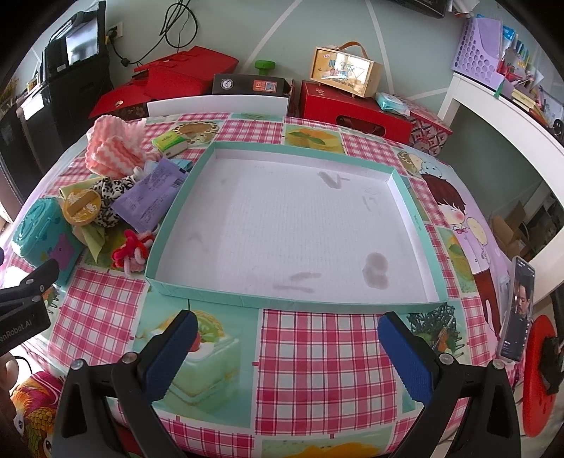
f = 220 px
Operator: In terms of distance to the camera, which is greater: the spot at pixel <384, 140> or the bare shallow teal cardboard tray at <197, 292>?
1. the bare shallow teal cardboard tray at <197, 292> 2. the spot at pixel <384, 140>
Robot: 2. the spot at pixel <384, 140>
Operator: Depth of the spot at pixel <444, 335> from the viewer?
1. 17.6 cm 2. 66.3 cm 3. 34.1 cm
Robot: 1. 17.6 cm
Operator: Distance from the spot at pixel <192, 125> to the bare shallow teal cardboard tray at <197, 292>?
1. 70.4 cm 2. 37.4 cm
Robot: 2. 37.4 cm
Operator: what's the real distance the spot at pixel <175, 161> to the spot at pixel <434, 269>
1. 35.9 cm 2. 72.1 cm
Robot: 1. 35.9 cm
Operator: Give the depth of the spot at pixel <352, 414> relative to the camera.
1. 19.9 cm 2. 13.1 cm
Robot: 2. 13.1 cm
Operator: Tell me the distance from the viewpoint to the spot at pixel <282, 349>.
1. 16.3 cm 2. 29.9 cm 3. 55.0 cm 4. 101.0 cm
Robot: 1. 16.3 cm
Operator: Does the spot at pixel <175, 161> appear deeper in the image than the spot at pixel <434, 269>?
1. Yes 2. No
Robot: 1. Yes
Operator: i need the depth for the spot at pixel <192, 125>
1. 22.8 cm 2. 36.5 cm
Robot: 2. 36.5 cm
